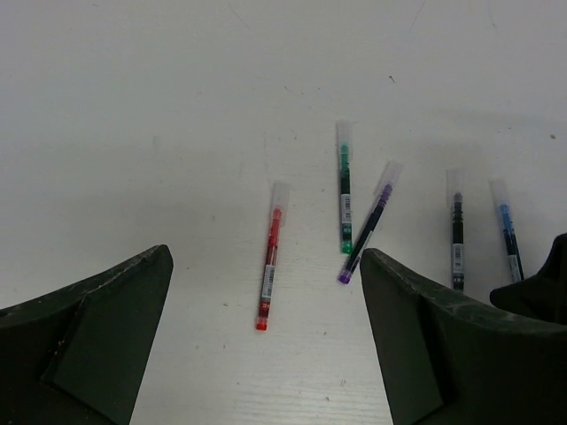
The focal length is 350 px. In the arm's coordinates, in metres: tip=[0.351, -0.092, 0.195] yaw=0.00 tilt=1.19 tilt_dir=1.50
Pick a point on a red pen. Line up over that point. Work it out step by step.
Red pen: at (280, 197)
Going straight down, the gripper lands at: (240, 291)
Error right in the image ~ 0.036 m
Error up in the image ~ 0.091 m
Image right, in the arm's axes = (cos(yaw), sin(yaw)) = (cos(0.00), sin(0.00)) = (1.000, 0.000)
Image up, in the arm's axes = (-sin(yaw), cos(yaw)) = (0.000, 1.000)
Move = error right * image right + error up * image up = 0.036 * (1.000, 0.000) + 0.091 * (0.000, 1.000) = (0.036, 0.091) m
Target = tip + move = (0.351, -0.092) + (0.036, 0.091) = (0.387, -0.001) m
Distance to move = sqrt(0.036**2 + 0.091**2) = 0.098 m
Lined up before the move (within 0.02 m)? 0.098 >= 0.02, so no
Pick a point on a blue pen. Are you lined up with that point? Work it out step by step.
Blue pen: at (499, 190)
Going straight down, the gripper lands at: (240, 291)
Error right in the image ~ 0.280 m
Error up in the image ~ 0.111 m
Image right, in the arm's axes = (cos(yaw), sin(yaw)) = (cos(0.00), sin(0.00)) = (1.000, 0.000)
Image up, in the arm's axes = (-sin(yaw), cos(yaw)) = (0.000, 1.000)
Move = error right * image right + error up * image up = 0.280 * (1.000, 0.000) + 0.111 * (0.000, 1.000) = (0.280, 0.111) m
Target = tip + move = (0.351, -0.092) + (0.280, 0.111) = (0.631, 0.019) m
Distance to move = sqrt(0.280**2 + 0.111**2) = 0.301 m
Lined up (within 0.02 m)? 0.301 >= 0.02, so no
